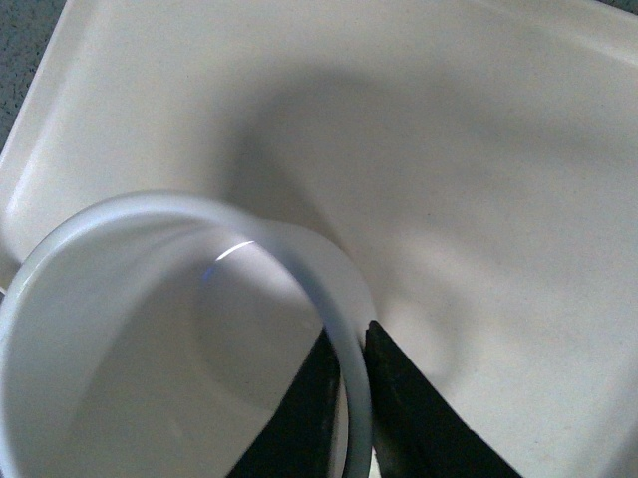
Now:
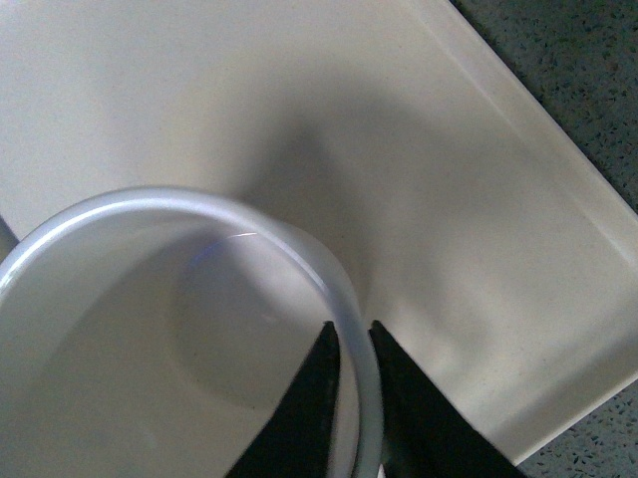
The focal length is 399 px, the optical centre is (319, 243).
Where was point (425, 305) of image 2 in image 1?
[538, 250]
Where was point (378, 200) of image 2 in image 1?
[447, 166]
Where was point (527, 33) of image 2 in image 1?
out of view
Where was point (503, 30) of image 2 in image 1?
out of view
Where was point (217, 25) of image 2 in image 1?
[230, 69]
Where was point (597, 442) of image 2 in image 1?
out of view
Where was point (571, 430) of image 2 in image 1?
out of view
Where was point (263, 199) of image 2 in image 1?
[334, 210]
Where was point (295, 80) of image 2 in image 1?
[321, 87]
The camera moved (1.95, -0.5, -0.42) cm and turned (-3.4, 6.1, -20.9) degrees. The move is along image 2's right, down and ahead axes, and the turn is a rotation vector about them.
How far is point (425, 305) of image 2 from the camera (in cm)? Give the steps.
In image 1: (538, 250)
Lens distortion: small
Corrected for the turn = (538, 250) rotated by (3.4, -6.1, 20.9) degrees = (474, 293)
Shift in x = 474 - 425 = 49 px
Pixels from centre = 474 - 319 = 155 px
Depth = (focal length · move right - pixels from centre · move ahead) / shift = (399 · 1.95 - 155 · (-0.42)) / 49 = (778.05 - (-65.1)) / 49 = 843.15 / 49 = 17.2 cm
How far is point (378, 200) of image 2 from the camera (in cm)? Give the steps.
In image 1: (447, 166)
Lens distortion: small
Corrected for the turn = (447, 166) rotated by (3.4, -6.1, 20.9) degrees = (426, 187)
Shift in x = 426 - 378 = 48 px
Pixels from centre = 426 - 319 = 107 px
Depth = (focal length · move right - pixels from centre · move ahead) / shift = (399 · 1.95 - 107 · (-0.42)) / 48 = (778.05 - (-44.94)) / 48 = 822.99 / 48 = 17.1 cm
